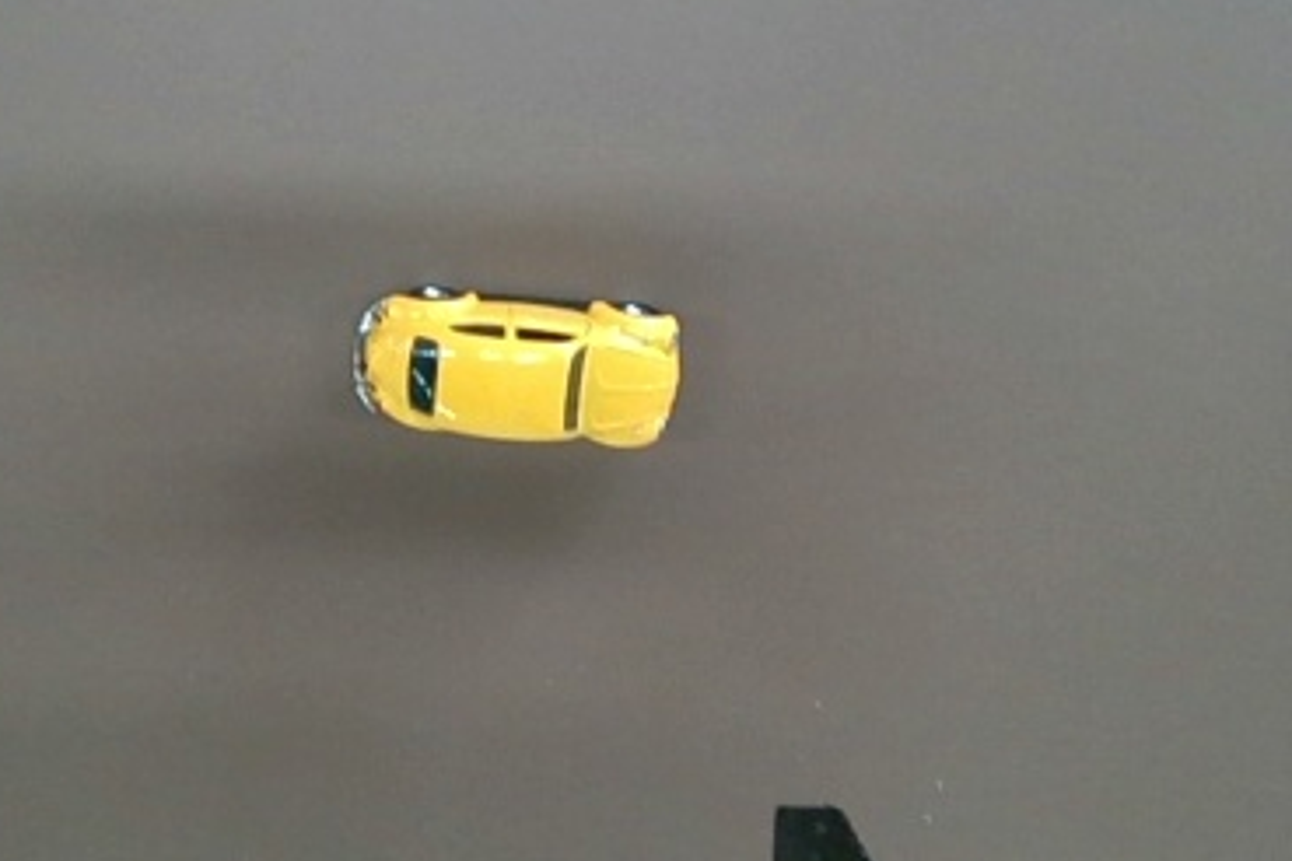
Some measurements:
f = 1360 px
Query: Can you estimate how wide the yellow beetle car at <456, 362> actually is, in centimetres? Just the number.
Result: 4.7
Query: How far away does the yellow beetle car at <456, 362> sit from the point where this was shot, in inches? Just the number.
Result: 17.3
